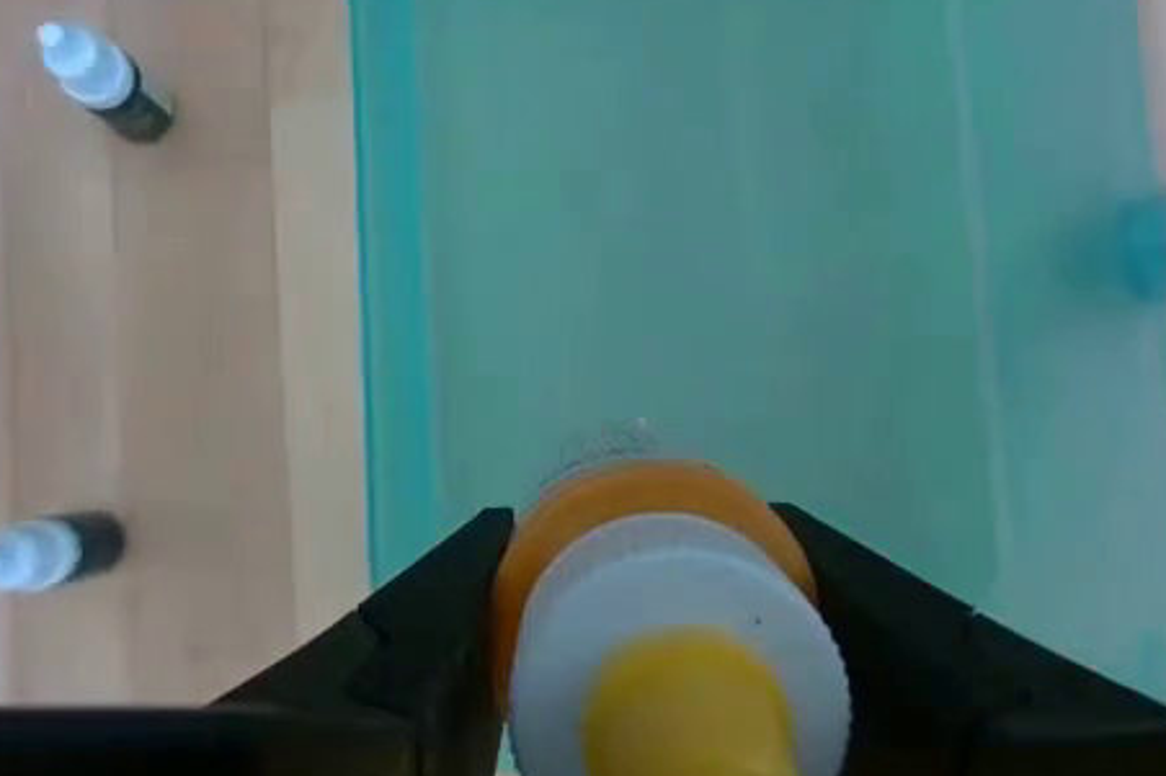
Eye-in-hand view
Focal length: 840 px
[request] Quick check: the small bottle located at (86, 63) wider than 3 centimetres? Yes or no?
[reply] no
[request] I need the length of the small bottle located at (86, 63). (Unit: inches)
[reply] ~1.7 inches
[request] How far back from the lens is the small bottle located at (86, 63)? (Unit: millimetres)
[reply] ~212 millimetres
